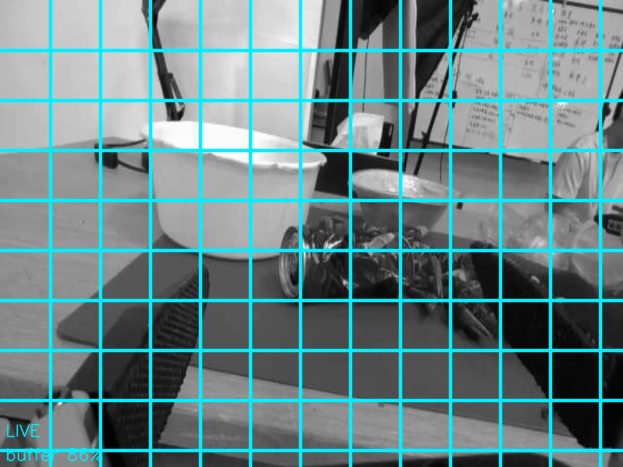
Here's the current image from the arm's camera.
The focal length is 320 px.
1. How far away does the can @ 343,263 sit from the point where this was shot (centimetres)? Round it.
Somewhere near 30 cm.
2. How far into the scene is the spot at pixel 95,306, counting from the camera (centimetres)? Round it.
24 cm.
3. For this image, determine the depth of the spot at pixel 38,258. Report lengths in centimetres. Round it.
I'd estimate 29 cm.
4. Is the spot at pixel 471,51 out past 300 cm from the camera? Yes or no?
no
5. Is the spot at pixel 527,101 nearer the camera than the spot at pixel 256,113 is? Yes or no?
no
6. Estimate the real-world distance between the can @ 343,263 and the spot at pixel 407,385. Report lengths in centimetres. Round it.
They're about 10 cm apart.
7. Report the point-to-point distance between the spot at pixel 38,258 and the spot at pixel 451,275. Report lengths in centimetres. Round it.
Close to 41 cm.
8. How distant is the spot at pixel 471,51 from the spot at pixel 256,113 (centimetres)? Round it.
Just about 220 cm.
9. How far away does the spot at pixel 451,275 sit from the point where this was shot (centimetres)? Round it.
Depth: 35 cm.
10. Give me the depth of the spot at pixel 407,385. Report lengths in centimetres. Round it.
I'd estimate 23 cm.
